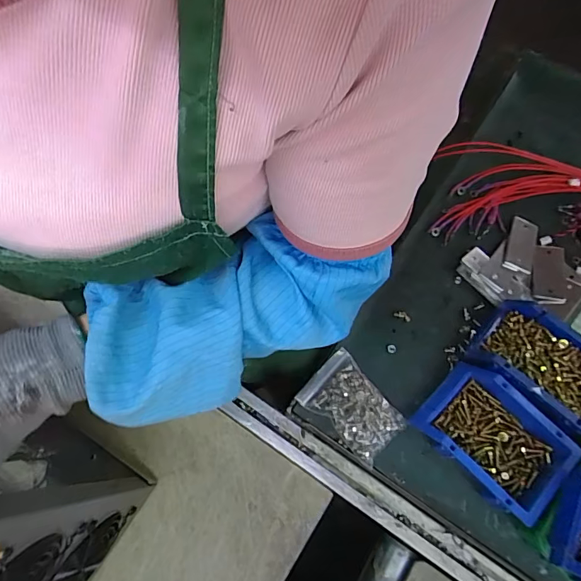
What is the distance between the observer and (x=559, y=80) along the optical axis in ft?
2.942

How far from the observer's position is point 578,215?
63.5cm

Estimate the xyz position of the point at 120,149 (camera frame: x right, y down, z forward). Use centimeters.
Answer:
(-7.0, -5.9, 17.9)

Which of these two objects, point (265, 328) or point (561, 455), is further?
point (561, 455)

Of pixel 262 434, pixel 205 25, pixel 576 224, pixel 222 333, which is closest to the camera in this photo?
pixel 205 25

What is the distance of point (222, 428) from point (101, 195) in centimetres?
43.9

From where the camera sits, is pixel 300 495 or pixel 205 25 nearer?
pixel 205 25

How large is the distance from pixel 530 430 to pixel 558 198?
385mm

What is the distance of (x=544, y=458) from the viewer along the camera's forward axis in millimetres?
492

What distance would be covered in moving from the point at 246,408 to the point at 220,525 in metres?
0.139

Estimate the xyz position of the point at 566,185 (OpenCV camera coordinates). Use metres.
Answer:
(0.435, -0.165, 0.658)

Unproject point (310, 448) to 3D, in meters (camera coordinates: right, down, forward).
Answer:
(0.026, 0.206, 0.564)

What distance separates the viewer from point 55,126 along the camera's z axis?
6.90 inches

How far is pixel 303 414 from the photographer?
54.9 centimetres

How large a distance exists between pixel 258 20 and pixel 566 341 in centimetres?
53.2

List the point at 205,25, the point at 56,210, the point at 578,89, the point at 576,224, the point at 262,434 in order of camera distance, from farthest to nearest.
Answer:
the point at 578,89 → the point at 576,224 → the point at 262,434 → the point at 56,210 → the point at 205,25

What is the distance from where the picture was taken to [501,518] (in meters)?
0.514

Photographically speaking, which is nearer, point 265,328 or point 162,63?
point 162,63

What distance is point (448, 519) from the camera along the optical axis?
51.7cm

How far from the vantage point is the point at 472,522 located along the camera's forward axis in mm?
514

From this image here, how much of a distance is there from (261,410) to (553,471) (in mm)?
355

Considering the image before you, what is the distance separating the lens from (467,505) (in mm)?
524

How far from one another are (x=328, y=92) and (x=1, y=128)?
134 millimetres
